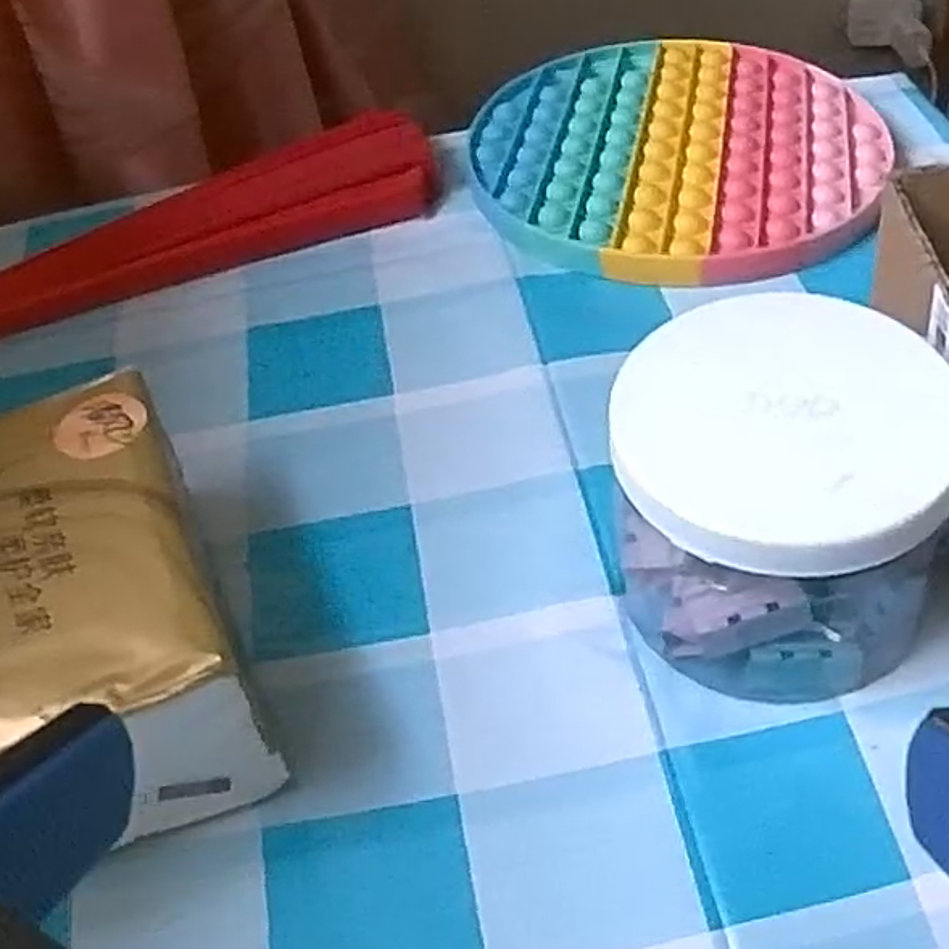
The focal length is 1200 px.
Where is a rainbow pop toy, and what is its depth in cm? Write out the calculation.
Position in the image: (635, 161)
Edge pixels: (471, 163), (891, 163)
Size in the image = 891 - 471 = 420 px
Physical size ≈ 18.7 cm
Depth = focal length · physical size / size in the image = 1200 · 18.7 / 420 = 53.4 cm
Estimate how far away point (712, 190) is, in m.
0.493
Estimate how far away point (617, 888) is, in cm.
28.5
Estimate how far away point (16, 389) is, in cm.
45.4
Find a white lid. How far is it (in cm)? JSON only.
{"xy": [788, 430], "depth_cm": 30.2}
